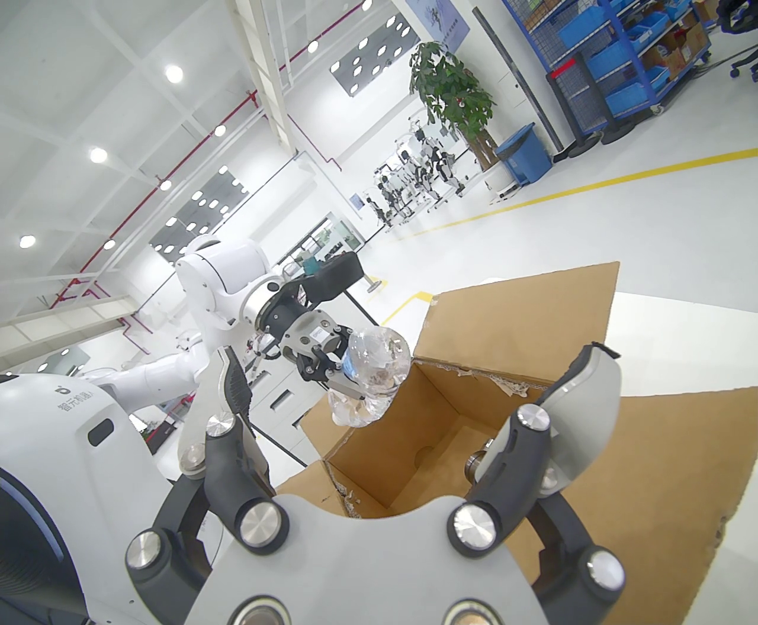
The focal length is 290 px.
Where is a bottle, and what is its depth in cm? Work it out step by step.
Pixel: (377, 357)
Edge pixels: (341, 368), (397, 389)
Size in the image = √((397 − 341)² + (389 − 368)²) = 60 px
True size ≈ 6.8 cm
Distance from the camera = focal length × true size ÷ size in the image = 290 × 6.8 ÷ 60 = 32.9 cm
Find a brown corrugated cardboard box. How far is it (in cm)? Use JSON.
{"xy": [382, 476], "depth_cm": 50.6}
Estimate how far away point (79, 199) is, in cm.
404.4
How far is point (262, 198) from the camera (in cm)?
567.3
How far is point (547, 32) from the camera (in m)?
2.259
